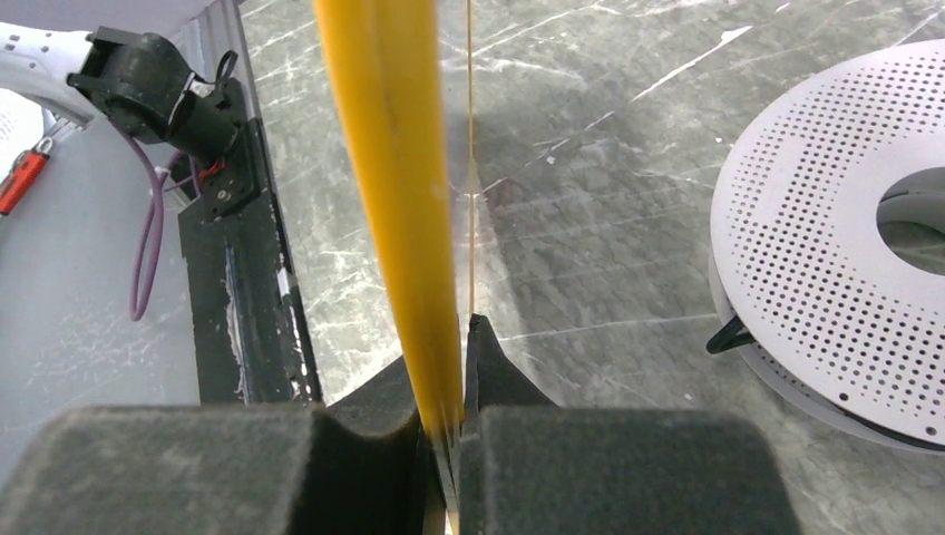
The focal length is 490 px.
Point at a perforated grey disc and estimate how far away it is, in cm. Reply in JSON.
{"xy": [825, 256], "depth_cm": 23.1}
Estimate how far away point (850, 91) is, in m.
0.252
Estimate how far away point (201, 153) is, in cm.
52.8
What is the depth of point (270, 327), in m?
0.445
